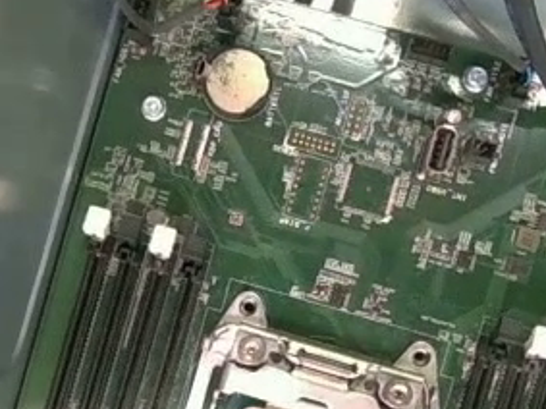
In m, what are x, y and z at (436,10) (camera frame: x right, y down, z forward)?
(0.054, -0.063, 0.262)

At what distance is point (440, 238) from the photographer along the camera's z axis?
0.241m

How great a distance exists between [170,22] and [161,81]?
2.1cm

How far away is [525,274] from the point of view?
9.40 inches

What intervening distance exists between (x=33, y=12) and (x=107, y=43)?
0.058 metres

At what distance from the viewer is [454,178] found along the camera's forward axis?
24.2 centimetres

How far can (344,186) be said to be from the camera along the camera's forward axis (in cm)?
24.2

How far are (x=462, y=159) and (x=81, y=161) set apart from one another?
0.391 feet

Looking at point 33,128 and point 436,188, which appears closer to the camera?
point 33,128

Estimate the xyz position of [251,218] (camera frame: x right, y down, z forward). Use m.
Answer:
(-0.007, 0.005, 0.242)

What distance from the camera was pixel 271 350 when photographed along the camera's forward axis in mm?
232

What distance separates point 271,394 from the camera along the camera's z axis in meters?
0.228

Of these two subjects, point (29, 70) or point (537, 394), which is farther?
point (537, 394)

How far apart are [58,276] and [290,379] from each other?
0.080 m

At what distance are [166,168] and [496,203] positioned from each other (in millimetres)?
103

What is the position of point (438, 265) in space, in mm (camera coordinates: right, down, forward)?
(51, 19, 240)

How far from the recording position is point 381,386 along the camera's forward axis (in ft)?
0.756

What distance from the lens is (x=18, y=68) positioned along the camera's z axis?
0.182 meters

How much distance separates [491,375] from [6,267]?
0.146m

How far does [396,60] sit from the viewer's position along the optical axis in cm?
24.6
